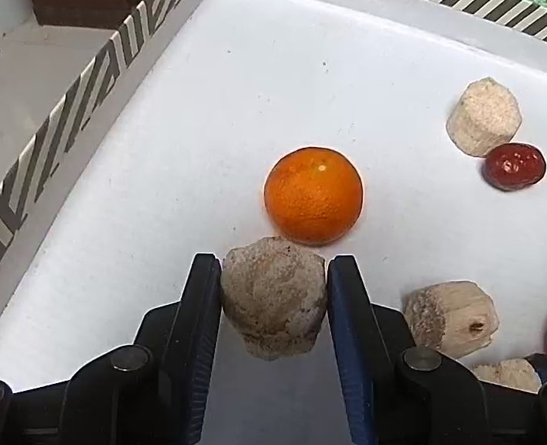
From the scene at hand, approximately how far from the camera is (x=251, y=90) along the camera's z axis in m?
0.196

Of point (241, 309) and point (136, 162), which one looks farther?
point (136, 162)

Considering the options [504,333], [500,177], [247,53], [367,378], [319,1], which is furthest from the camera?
[319,1]

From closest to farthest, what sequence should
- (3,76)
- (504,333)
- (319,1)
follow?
(504,333) → (319,1) → (3,76)

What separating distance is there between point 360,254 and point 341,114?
0.208ft

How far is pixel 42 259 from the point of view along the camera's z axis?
0.150m

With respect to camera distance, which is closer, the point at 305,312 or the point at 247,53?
the point at 305,312

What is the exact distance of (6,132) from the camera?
1.191m

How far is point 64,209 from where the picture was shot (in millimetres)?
160

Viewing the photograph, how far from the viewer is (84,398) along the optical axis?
7.0cm

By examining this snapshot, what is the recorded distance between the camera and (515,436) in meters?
0.068

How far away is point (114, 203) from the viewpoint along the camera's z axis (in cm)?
16.4

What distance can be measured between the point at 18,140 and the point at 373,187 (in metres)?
1.262

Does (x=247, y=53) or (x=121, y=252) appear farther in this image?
(x=247, y=53)

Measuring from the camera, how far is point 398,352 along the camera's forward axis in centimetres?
8.7

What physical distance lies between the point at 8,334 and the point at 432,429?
13.0cm

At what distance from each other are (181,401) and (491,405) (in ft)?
0.176

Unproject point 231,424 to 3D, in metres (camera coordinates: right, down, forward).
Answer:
(-0.012, 0.060, 0.132)

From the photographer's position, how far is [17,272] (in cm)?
14.1

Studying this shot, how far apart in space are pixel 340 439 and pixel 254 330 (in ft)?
0.161

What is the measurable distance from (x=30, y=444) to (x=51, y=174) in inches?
3.96

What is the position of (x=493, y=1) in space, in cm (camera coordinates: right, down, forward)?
(11.0, -10.6, 19.9)

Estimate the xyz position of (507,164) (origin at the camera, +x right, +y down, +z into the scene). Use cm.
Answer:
(9.1, -2.0, 16.9)
